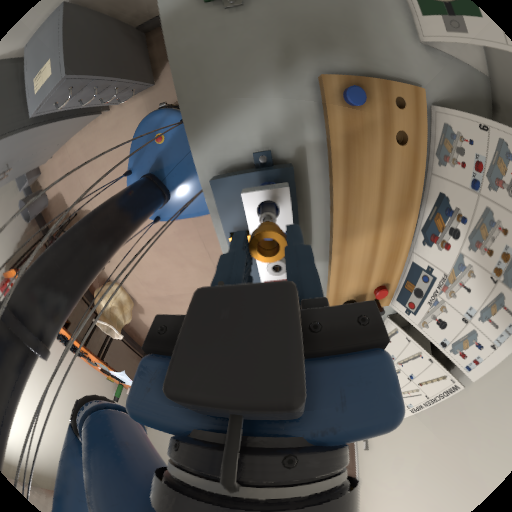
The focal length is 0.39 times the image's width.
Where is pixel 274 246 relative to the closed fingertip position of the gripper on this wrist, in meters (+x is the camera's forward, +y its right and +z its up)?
(0.007, 0.005, -0.003)

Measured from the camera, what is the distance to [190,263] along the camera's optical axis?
145.3 cm

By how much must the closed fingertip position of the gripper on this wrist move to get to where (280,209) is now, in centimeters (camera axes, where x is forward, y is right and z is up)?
(4.4, 1.5, 3.7)

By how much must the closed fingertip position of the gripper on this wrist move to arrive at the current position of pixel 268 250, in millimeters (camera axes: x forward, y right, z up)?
(5, 0, -6)

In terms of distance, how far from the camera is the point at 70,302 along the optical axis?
327 mm

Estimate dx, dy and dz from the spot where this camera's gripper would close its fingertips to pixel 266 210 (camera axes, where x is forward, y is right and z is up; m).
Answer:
(0.028, 0.000, 0.032)

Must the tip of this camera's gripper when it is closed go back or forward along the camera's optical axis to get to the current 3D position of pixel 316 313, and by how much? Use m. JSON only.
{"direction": "back", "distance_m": 0.088}

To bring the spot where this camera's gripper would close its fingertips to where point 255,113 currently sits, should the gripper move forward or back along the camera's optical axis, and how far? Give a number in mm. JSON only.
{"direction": "forward", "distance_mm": 50}

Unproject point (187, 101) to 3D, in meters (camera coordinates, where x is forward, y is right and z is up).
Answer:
(0.197, -0.089, 0.200)

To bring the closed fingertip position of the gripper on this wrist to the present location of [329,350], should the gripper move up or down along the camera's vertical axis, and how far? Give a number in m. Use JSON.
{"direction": "down", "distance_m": 0.041}

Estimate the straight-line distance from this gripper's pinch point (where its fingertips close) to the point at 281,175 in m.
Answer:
0.119

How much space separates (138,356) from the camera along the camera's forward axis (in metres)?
2.486

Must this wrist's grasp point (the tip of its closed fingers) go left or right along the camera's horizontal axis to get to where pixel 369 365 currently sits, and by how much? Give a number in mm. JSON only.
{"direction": "right", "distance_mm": 25}

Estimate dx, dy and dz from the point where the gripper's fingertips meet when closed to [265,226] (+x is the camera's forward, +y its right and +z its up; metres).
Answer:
(-0.010, -0.003, 0.011)

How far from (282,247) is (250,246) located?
2.4cm

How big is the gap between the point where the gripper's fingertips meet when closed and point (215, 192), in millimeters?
136

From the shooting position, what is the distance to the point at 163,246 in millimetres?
1371

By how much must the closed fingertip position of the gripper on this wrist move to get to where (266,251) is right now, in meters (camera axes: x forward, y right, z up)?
(0.004, -0.001, -0.007)

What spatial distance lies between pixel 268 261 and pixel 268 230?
0.092 ft

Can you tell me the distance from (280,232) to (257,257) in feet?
0.090
